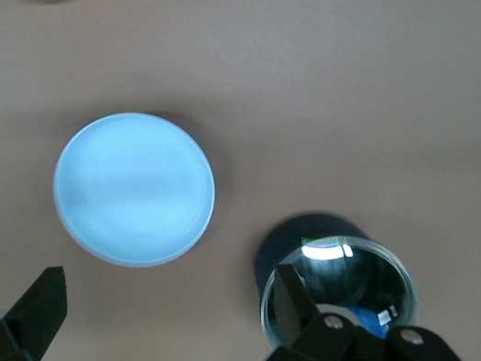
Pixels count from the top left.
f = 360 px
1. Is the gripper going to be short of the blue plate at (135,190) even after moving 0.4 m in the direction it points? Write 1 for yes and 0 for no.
0
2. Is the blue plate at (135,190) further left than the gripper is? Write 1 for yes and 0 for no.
1
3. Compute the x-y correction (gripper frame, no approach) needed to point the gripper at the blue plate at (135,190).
0.060 m to the left, 0.032 m down
